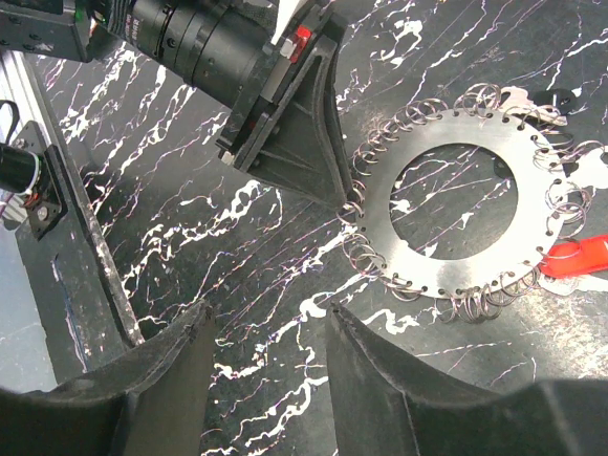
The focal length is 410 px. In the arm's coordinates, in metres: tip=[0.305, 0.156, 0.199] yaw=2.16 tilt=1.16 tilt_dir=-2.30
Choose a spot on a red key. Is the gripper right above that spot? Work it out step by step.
Red key: pixel (579, 257)
Where the gripper would land: (395, 331)
Error right in the image ≈ 0.118 m
Error up in the image ≈ 0.041 m
Image right, in the arm's axes = (cos(yaw), sin(yaw)) = (cos(2.16), sin(2.16)) = (-0.556, 0.831)
Image up, in the arm's axes = (-sin(yaw), cos(yaw)) = (-0.831, -0.556)
Move = error right × image right + error up × image up = 0.118 × (-0.556, 0.831) + 0.041 × (-0.831, -0.556) = (-0.100, 0.075) m
New position = tip + move = (0.305, 0.156) + (-0.100, 0.075) = (0.205, 0.231) m
Length of the move = √((-0.100)² + 0.075²) = 0.125 m
Lined up (within 0.02 m)? 0.125 ≥ 0.02, so no
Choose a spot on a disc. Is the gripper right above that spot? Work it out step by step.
Disc: pixel (524, 257)
Where the gripper would land: (395, 331)
Error right in the image ≈ 0.089 m
Error up in the image ≈ 0.045 m
Image right, in the arm's axes = (cos(yaw), sin(yaw)) = (cos(2.16), sin(2.16)) = (-0.556, 0.831)
Image up, in the arm's axes = (-sin(yaw), cos(yaw)) = (-0.831, -0.556)
Move = error right × image right + error up × image up = 0.089 × (-0.556, 0.831) + 0.045 × (-0.831, -0.556) = (-0.087, 0.049) m
New position = tip + move = (0.305, 0.156) + (-0.087, 0.049) = (0.218, 0.205) m
Length of the move = √((-0.087)² + 0.049²) = 0.100 m
Lined up (within 0.02 m)? 0.100 ≥ 0.02, so no
